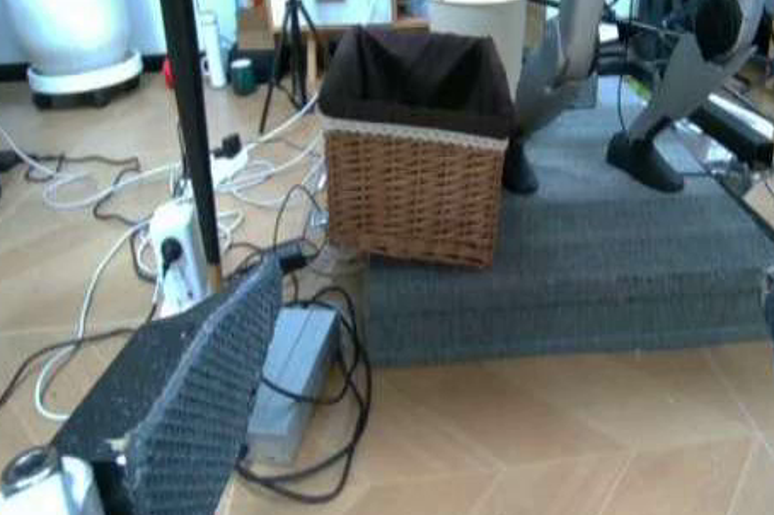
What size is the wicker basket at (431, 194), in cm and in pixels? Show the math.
Actual span: about 29.0 cm
Edges: (330, 182), (499, 203)
Span in the image = sqrt((499 - 330)^2 + (203 - 182)^2) = 170 px
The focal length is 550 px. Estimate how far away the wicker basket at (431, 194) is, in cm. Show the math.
Distance from the camera = focal length * actual span / span in the image = 550 * 29.0 / 170 = 93.8 cm
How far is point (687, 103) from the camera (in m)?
1.140
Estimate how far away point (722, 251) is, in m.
1.033
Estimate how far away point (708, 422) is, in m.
0.883
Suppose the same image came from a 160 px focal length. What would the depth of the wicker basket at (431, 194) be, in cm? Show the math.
Distance from the camera = focal length * actual span / span in the image = 160 * 29.0 / 170 = 27.3 cm
